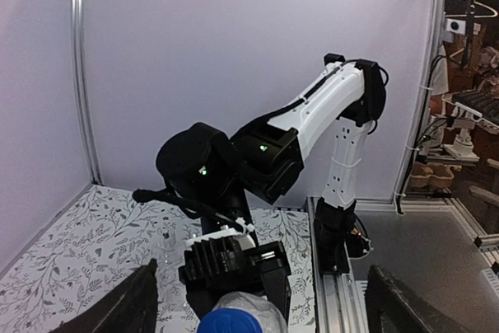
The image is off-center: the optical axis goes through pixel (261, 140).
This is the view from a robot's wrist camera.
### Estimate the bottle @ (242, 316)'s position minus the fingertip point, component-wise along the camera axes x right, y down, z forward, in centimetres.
(-0.9, 2.7, 1.6)

